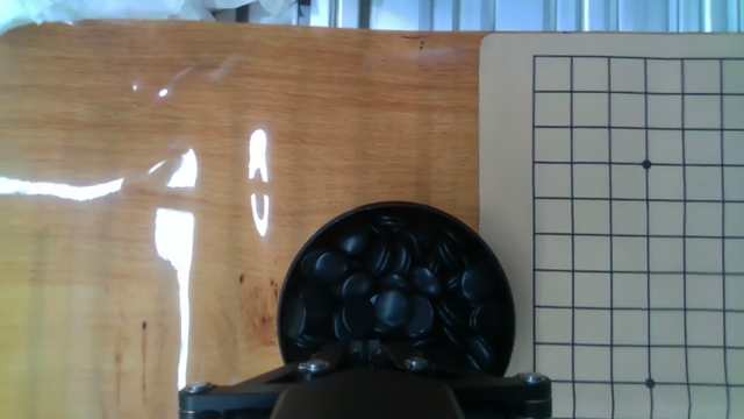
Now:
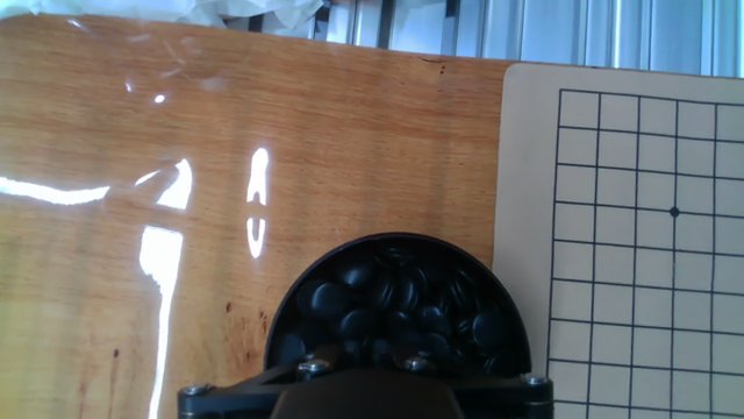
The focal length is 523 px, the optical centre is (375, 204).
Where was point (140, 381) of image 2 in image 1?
[167, 349]
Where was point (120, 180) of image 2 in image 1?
[132, 170]
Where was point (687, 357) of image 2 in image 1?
[663, 297]
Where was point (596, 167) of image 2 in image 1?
[571, 127]
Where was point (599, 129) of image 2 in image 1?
[572, 91]
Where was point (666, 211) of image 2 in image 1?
[639, 164]
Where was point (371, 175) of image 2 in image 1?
[361, 149]
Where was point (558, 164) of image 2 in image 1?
[535, 127]
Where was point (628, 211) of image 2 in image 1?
[602, 166]
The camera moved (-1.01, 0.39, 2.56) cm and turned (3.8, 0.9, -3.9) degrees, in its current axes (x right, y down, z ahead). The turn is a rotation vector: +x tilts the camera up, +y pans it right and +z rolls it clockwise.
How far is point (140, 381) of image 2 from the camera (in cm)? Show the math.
Match in image 1: (167, 349)
Lens distortion: small
Without the rotation = (167, 349) rotated by (-3.8, -0.9, 3.9) degrees = (142, 373)
Shift in y = 373 - 381 = -8 px, too small to triangulate
Estimated depth ≈ 29.5 cm
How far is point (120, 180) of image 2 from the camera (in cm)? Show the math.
Match in image 1: (132, 170)
Lens distortion: small
Without the rotation = (132, 170) rotated by (-3.8, -0.9, 3.9) degrees = (124, 188)
Shift in y = 188 - 180 = 8 px, too small to triangulate
Estimated depth ≈ 30.7 cm
